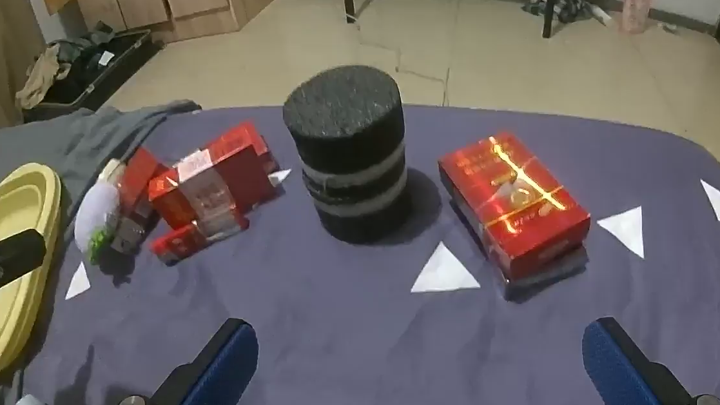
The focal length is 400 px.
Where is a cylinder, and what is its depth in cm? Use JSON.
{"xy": [354, 171], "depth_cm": 24.1}
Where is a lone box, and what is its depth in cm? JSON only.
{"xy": [514, 204], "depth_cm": 24.1}
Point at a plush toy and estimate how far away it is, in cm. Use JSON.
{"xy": [94, 211], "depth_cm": 25.9}
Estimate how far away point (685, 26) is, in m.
1.61
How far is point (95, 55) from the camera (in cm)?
130.5
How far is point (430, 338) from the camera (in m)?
0.24
